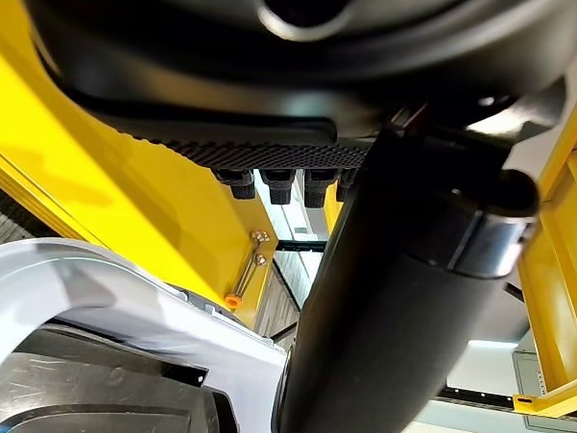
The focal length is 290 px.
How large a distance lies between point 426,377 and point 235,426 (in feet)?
1.117

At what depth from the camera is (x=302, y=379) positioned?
83mm

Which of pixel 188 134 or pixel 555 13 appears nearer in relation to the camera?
pixel 555 13

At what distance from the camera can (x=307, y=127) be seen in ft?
0.212

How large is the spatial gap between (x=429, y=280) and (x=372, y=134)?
0.035 meters

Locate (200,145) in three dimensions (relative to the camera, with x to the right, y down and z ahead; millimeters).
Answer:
(-24, -19, 80)

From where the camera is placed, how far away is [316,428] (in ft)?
0.272

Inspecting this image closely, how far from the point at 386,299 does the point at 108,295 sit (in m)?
0.127

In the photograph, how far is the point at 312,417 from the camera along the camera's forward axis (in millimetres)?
82

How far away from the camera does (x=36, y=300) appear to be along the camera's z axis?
11.1cm

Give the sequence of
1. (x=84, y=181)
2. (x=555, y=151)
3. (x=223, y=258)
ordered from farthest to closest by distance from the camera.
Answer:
(x=223, y=258) > (x=555, y=151) > (x=84, y=181)

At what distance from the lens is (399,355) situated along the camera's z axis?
0.070 meters

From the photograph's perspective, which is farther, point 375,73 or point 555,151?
point 555,151

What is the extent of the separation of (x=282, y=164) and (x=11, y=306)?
10.8 cm

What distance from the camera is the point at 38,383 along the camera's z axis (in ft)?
0.493

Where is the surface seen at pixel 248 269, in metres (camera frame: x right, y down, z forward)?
(-0.113, 0.149, 0.817)

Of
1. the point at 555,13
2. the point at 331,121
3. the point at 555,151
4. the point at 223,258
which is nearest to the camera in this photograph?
the point at 555,13

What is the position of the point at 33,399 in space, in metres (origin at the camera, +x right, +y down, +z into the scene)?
(-0.130, 0.093, 0.148)

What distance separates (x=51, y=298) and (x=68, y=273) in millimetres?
11

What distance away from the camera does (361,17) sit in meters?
0.045

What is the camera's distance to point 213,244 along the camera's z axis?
2.181 ft

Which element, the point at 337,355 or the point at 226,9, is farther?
the point at 337,355

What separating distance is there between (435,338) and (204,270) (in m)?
0.620
